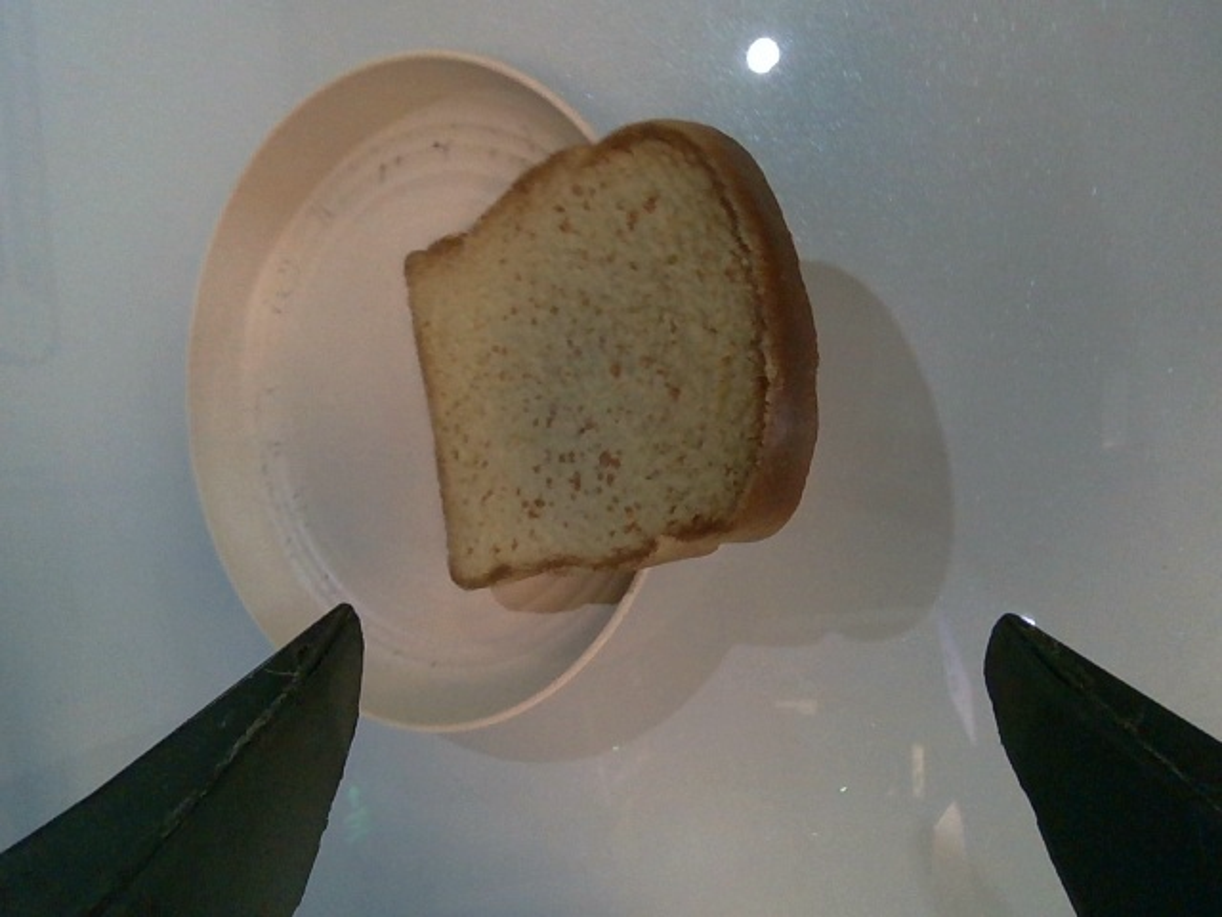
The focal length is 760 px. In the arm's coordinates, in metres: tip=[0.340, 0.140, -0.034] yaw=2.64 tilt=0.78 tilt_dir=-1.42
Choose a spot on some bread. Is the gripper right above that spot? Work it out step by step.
Bread: at (613, 333)
Going straight down, the gripper lands at: (876, 579)
Offset right in the image ≈ -0.048 m
Offset up in the image ≈ 0.060 m
Image right, in the arm's axes = (cos(yaw), sin(yaw)) = (cos(2.64), sin(2.64)) = (-0.877, 0.481)
Image up, in the arm's axes = (-sin(yaw), cos(yaw)) = (-0.481, -0.877)
Move = offset right × image right + offset up × image up = -0.048 × (-0.877, 0.481) + 0.060 × (-0.481, -0.877) = (0.013, -0.076) m
Target = tip + move = (0.340, 0.140) + (0.013, -0.076) = (0.353, 0.064) m
Length of the move = √(0.013² + (-0.076)²) = 0.077 m
Lined up (within 0.02 m)? 0.077 ≥ 0.02, so no
